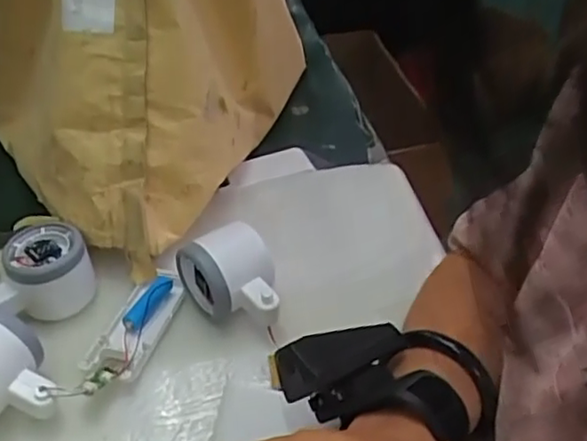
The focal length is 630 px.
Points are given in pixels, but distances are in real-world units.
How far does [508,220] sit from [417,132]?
1.076 meters

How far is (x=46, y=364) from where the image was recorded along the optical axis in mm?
418

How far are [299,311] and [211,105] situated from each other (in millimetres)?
188

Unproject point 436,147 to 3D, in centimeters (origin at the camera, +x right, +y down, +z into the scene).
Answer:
(21.7, -11.1, 96.8)

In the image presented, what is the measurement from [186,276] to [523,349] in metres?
0.241

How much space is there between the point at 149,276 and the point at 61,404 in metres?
0.120

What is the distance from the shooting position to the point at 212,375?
0.419 meters

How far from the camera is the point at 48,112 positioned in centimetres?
47.6

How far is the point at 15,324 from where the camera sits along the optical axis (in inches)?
15.47

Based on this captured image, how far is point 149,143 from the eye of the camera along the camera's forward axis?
1.561 feet

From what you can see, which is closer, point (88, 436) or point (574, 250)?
point (574, 250)

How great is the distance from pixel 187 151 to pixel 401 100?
96.9 cm

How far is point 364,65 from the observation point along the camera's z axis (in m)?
1.267

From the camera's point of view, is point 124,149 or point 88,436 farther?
point 124,149

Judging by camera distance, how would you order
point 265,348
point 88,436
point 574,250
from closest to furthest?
point 574,250 → point 88,436 → point 265,348

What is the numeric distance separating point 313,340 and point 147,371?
0.469ft

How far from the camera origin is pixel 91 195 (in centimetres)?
46.8

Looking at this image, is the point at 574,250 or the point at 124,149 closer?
the point at 574,250

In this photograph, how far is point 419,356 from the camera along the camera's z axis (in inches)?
13.98

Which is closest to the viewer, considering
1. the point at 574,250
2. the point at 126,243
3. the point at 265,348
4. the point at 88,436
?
the point at 574,250

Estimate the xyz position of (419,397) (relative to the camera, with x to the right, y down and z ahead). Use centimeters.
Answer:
(6.1, 8.6, 30.7)

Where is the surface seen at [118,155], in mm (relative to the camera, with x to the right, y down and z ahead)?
(-132, -49, 466)

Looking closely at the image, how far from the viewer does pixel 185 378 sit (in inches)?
16.44
